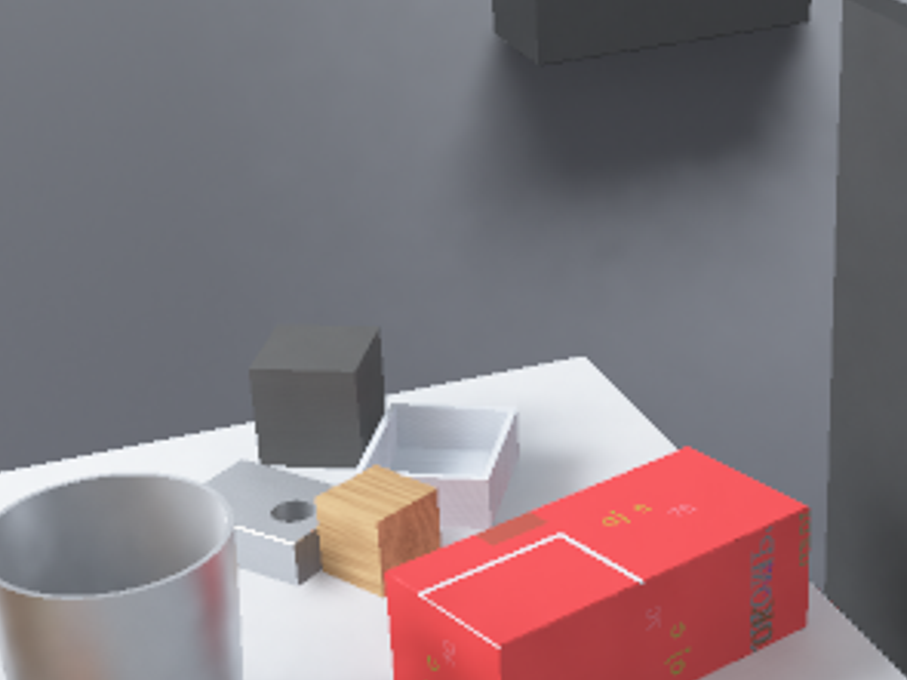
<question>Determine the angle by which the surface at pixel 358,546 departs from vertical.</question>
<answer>0°</answer>
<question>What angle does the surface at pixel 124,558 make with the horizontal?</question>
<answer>87°</answer>
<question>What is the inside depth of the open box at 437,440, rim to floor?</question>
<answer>2 centimetres</answer>
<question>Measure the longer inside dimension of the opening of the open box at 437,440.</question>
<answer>7 centimetres</answer>
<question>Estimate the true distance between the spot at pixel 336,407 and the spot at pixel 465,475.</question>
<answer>7 centimetres</answer>
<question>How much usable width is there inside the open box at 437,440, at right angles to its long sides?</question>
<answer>5 centimetres</answer>
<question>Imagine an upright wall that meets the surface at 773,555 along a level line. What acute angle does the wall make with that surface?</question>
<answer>0°</answer>
